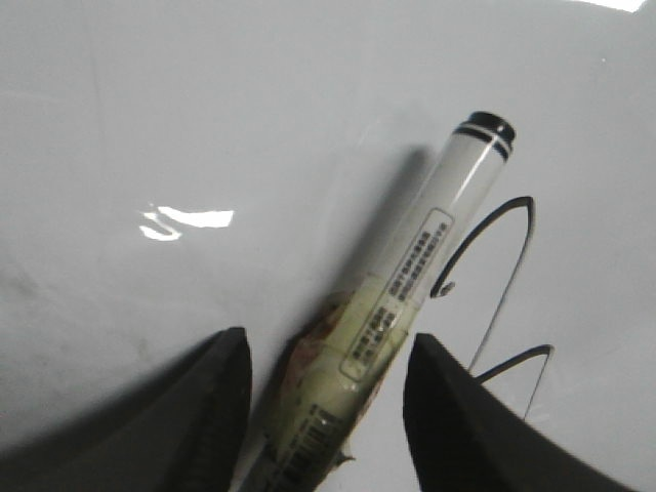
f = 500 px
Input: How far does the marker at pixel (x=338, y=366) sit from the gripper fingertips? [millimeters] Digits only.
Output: 9
